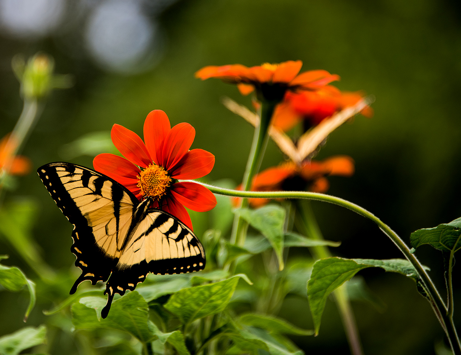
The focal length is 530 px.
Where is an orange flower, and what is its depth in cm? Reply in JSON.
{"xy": [269, 78], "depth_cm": 30.7}
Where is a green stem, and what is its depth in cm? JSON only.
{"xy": [252, 166], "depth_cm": 29.2}
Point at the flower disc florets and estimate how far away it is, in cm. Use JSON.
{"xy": [154, 181], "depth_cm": 27.5}
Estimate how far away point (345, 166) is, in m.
0.39
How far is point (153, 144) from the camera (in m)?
0.27
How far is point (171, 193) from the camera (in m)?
0.28
